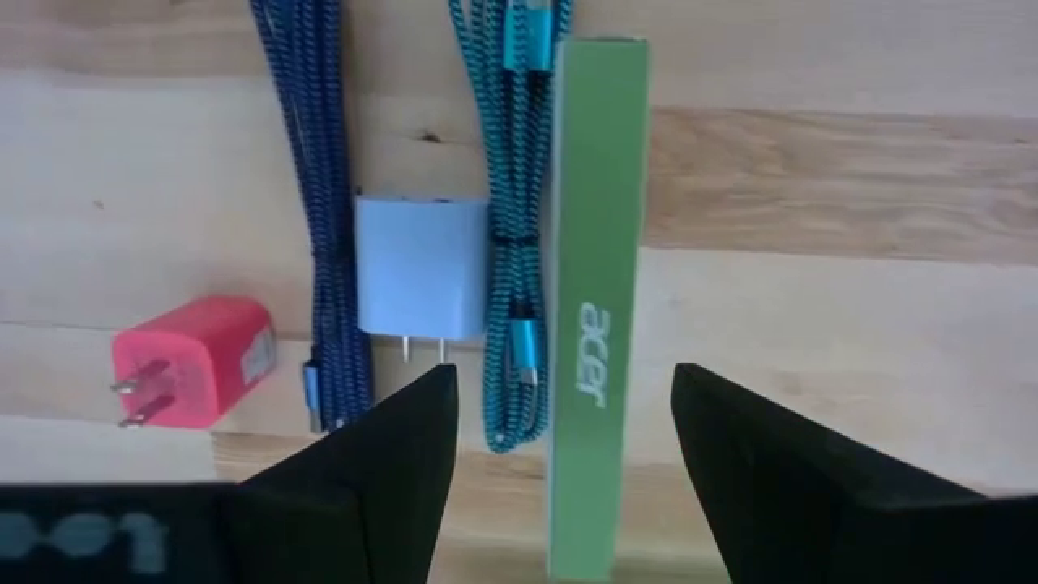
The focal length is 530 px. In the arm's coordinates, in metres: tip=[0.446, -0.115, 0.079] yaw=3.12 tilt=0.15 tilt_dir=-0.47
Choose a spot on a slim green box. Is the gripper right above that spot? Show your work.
Slim green box: at (599, 292)
Spot straight below the gripper: (571, 387)
Gap right in the image ≈ 0.005 m
Gap up in the image ≈ 0.021 m
Image right, in the arm's axes = (cos(yaw), sin(yaw)) = (cos(3.12), sin(3.12)) = (-1.000, 0.022)
Image up, in the arm's axes = (-sin(yaw), cos(yaw)) = (-0.022, -1.000)
Move = gap right * image right + gap up * image up = 0.005 * (-1.000, 0.022) + 0.021 * (-0.022, -1.000) = (-0.005, -0.021) m
New position = tip + move = (0.446, -0.115) + (-0.005, -0.021) = (0.441, -0.136) m
Distance to move = sqrt((-0.005)^2 + (-0.021)^2) = 0.022 m
Lined up (within 0.02 m)? 0.022 >= 0.02, so no
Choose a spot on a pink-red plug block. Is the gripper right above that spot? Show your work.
Pink-red plug block: at (192, 360)
Spot straight below the gripper: (571, 387)
Gap right in the image ≈ -0.123 m
Gap up in the image ≈ -0.017 m, after correcting for the viewing angle (in raw pixels, the point is above the landing spot)
Image right, in the arm's axes = (cos(yaw), sin(yaw)) = (cos(3.12), sin(3.12)) = (-1.000, 0.022)
Image up, in the arm's axes = (-sin(yaw), cos(yaw)) = (-0.022, -1.000)
Move = gap right * image right + gap up * image up = -0.123 * (-1.000, 0.022) + (-0.017) * (-0.022, -1.000) = (0.123, 0.014) m
New position = tip + move = (0.446, -0.115) + (0.123, 0.014) = (0.569, -0.101) m
Distance to move = sqrt(0.123^2 + 0.014^2) = 0.124 m
Lined up (within 0.02 m)? 0.124 >= 0.02, so no
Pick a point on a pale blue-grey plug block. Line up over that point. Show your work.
Pale blue-grey plug block: at (419, 266)
Spot straight below the gripper: (571, 387)
Gap right in the image ≈ -0.050 m
Gap up in the image ≈ 0.013 m
Image right, in the arm's axes = (cos(yaw), sin(yaw)) = (cos(3.12), sin(3.12)) = (-1.000, 0.022)
Image up, in the arm's axes = (-sin(yaw), cos(yaw)) = (-0.022, -1.000)
Move = gap right * image right + gap up * image up = -0.050 * (-1.000, 0.022) + 0.013 * (-0.022, -1.000) = (0.050, -0.014) m
New position = tip + move = (0.446, -0.115) + (0.050, -0.014) = (0.496, -0.129) m
Distance to move = sqrt(0.050^2 + (-0.014)^2) = 0.052 m
Lined up before moving (within 0.02 m)? 0.052 >= 0.02, so no
